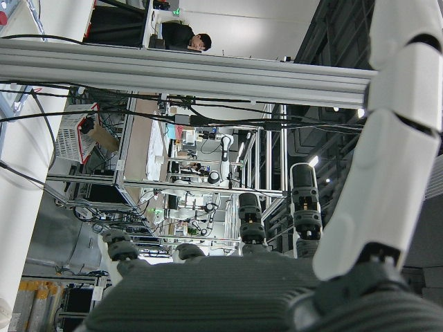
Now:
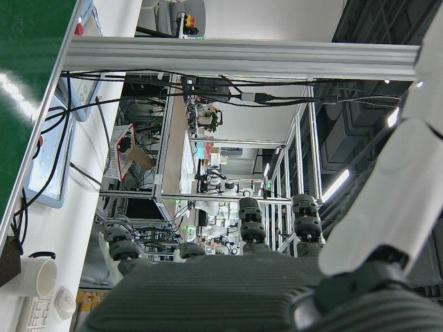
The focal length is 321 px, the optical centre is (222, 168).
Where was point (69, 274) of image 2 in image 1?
[5, 281]
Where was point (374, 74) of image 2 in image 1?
[321, 102]
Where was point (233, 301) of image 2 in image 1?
on the gripper
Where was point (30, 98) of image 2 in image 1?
out of view
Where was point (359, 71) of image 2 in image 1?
[306, 98]
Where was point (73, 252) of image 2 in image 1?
[10, 258]
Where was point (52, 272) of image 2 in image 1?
out of view
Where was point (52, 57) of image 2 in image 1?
out of view
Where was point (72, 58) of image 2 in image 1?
out of view
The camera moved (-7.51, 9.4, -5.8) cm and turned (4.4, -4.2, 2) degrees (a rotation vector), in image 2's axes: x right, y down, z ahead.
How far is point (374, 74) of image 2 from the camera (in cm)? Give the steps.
Match in image 1: (321, 102)
Lens distortion: small
Without the rotation = (321, 102) rotated by (-4.4, 4.2, -2) degrees = (344, 122)
Shift in y = 122 − 74 = 48 px
Pixels from centre = 122 − 168 = -46 px
Depth = (focal length × move down − pixels from centre × move ahead) / shift = (321 × 9.4 − (-46) × (-5.8)) / 48 = (3017.4 − 266.8) / 48 = 2750.6 / 48 = 57.3 cm
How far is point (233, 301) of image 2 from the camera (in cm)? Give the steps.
Match in image 1: it moves with the camera, so can't triangulate
Estimated depth ≈ 9.7 cm
